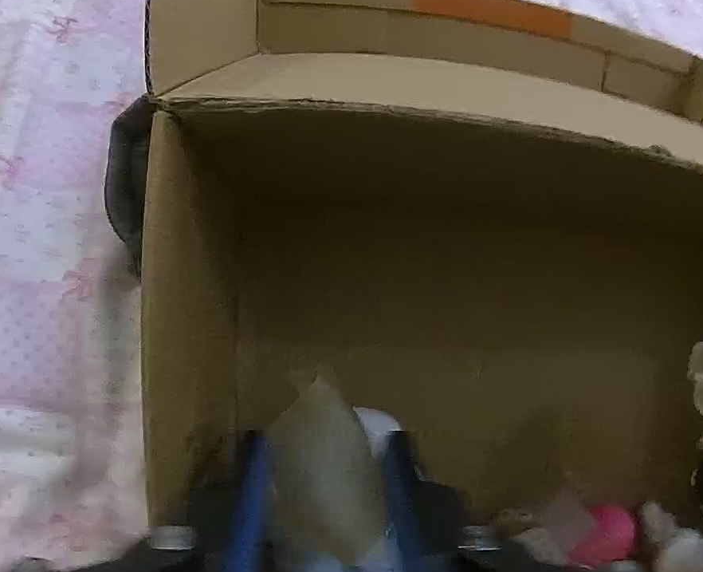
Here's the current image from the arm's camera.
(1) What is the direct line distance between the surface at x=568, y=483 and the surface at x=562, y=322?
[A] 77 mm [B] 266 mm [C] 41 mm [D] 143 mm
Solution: [A] 77 mm
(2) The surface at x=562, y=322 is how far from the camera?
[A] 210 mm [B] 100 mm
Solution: [A] 210 mm
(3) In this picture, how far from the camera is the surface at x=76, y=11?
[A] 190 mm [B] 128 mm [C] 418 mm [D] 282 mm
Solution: [D] 282 mm
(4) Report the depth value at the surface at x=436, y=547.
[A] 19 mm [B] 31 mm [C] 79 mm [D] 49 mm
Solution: [C] 79 mm
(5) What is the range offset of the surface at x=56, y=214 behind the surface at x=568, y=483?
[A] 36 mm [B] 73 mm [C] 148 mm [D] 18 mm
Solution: [A] 36 mm
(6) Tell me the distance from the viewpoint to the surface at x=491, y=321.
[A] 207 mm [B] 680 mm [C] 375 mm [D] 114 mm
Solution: [A] 207 mm
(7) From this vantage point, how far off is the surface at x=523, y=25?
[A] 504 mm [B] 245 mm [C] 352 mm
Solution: [B] 245 mm
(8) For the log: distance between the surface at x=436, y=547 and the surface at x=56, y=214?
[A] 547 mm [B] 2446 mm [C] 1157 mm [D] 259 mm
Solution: [D] 259 mm
